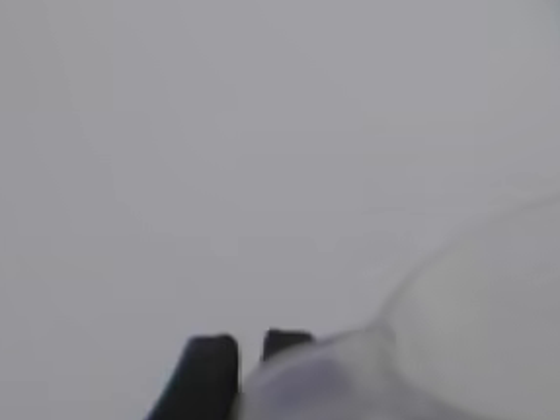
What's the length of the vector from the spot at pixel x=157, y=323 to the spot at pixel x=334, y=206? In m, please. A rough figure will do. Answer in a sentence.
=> Measured in 3D, the distance from the spot at pixel x=157, y=323 to the spot at pixel x=334, y=206 is 0.07 metres.
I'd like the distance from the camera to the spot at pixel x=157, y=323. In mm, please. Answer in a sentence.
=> Along the camera's viewing axis, the spot at pixel x=157, y=323 is 318 millimetres out.
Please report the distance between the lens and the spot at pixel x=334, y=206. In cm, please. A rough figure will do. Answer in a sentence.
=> Relative to the camera, the spot at pixel x=334, y=206 sits at a depth of 32 centimetres.
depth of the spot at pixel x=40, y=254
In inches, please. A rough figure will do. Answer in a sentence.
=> The z-distance from the camera to the spot at pixel x=40, y=254 is 12 inches.
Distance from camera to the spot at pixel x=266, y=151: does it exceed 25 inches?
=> no
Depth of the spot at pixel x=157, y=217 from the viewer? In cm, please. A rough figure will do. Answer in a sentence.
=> The spot at pixel x=157, y=217 lies at roughly 32 centimetres from the camera.
